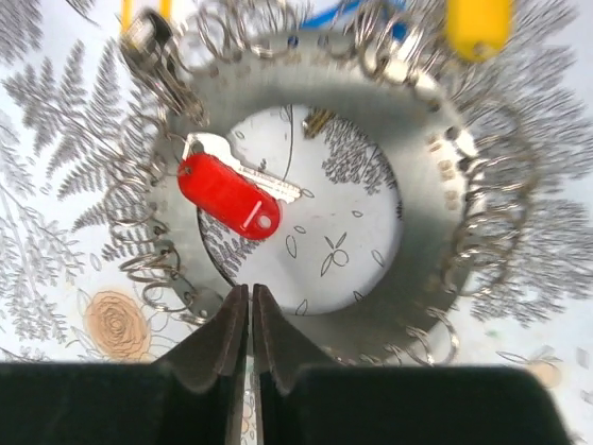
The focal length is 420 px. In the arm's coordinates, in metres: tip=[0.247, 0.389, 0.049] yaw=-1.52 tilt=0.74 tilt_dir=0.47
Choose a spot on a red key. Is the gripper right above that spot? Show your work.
Red key: pixel (208, 183)
Going straight down, the gripper lands at: (279, 268)
Gap right in the image ~ -0.029 m
Gap up in the image ~ 0.038 m
Image right, in the arm's axes = (cos(yaw), sin(yaw)) = (cos(-1.52), sin(-1.52)) = (0.051, -0.999)
Image up, in the arm's axes = (-sin(yaw), cos(yaw)) = (0.999, 0.051)
Move = gap right * image right + gap up * image up = -0.029 * (0.051, -0.999) + 0.038 * (0.999, 0.051) = (0.036, 0.031) m
New position = tip + move = (0.247, 0.389) + (0.036, 0.031) = (0.283, 0.420) m
Length of the move = sqrt(0.036**2 + 0.031**2) = 0.048 m
Lined up (within 0.02 m)? 0.048 >= 0.02, so no
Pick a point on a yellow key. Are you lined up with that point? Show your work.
Yellow key: pixel (478, 4)
Going straight down, the gripper lands at: (279, 268)
Gap right in the image ~ 0.067 m
Gap up in the image ~ 0.095 m
Image right, in the arm's axes = (cos(yaw), sin(yaw)) = (cos(-1.52), sin(-1.52)) = (0.051, -0.999)
Image up, in the arm's axes = (-sin(yaw), cos(yaw)) = (0.999, 0.051)
Move = gap right * image right + gap up * image up = 0.067 * (0.051, -0.999) + 0.095 * (0.999, 0.051) = (0.098, -0.062) m
New position = tip + move = (0.247, 0.389) + (0.098, -0.062) = (0.345, 0.327) m
Length of the move = sqrt(0.098**2 + (-0.062)**2) = 0.116 m
Lined up (within 0.02 m)? 0.116 >= 0.02, so no
